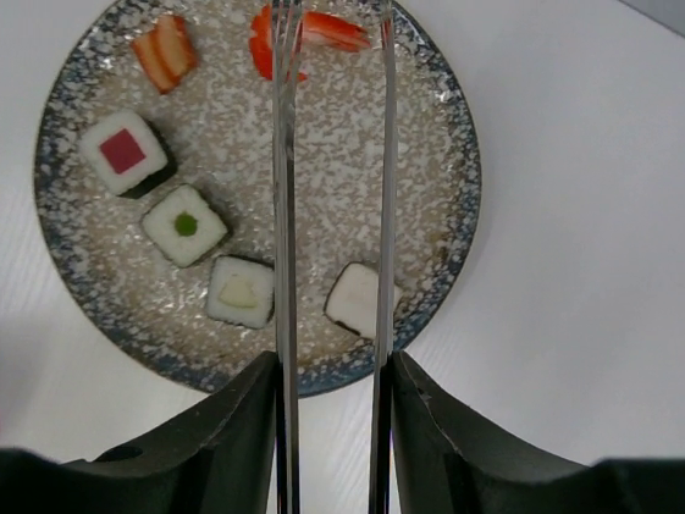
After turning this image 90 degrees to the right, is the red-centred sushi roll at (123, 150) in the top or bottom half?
top
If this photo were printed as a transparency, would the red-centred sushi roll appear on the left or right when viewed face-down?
right
